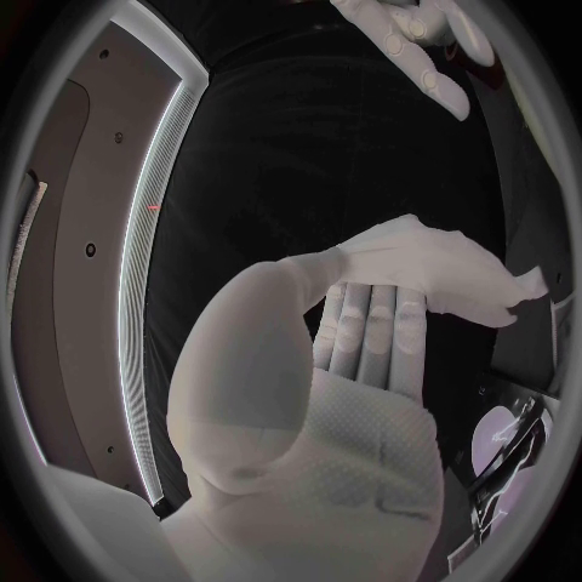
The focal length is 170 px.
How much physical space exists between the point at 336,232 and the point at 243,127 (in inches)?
26.94

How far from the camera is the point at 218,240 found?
2.288 feet

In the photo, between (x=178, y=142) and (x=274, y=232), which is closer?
(x=274, y=232)

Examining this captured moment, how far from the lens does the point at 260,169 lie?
635mm

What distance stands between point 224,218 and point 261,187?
20.6 cm

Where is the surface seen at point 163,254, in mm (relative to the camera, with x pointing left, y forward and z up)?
(843, 863, 195)

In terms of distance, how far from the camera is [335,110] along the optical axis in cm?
52.3

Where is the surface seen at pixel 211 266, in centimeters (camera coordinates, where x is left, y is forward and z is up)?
(37.9, 70.9, 9.5)

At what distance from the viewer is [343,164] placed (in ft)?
1.693

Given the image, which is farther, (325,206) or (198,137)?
(198,137)

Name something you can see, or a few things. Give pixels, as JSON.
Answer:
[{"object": "mask", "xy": [451, 263]}]

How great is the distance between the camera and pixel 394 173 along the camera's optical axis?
455 millimetres

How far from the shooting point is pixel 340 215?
522mm

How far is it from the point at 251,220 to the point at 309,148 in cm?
33.2

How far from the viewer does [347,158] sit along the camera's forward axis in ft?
1.679

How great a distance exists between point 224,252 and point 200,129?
82.8 cm

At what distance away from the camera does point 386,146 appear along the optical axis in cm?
46.1
